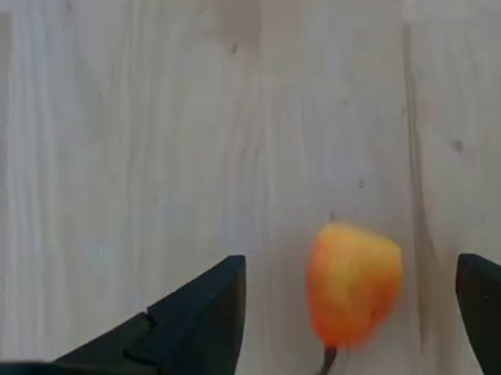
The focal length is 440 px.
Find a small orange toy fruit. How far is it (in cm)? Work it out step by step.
Pixel: (355, 265)
Edges: (310, 306), (393, 306)
Span in the image = 393 − 310 = 83 px
Real span ≈ 2.2 cm
Distance = focal length × real span / span in the image = 440 × 2.2 / 83 = 11.7 cm
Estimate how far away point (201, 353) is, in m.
0.075
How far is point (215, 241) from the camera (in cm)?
14.2
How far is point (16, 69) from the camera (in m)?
0.155
